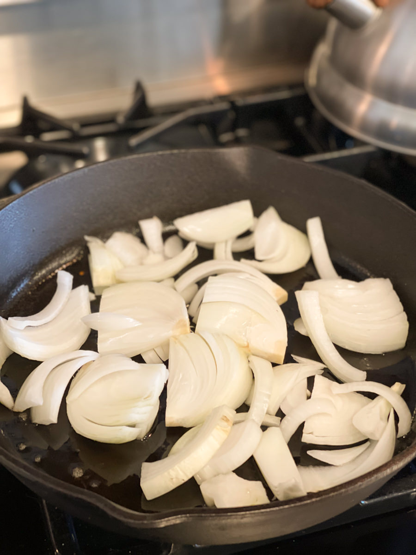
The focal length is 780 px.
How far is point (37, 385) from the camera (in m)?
0.48
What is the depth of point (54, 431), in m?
0.48
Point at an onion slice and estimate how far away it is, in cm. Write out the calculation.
Location: (186, 456)
Endpoints: (144, 494), (235, 413)
Span in the image = sqrt((235 - 144)^2 + (494 - 413)^2) = 122 px
True span: about 6.8 cm
Depth = focal length * true span / span in the image = 780 * 6.8 / 122 = 43.5 cm
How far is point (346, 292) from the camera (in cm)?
54.3
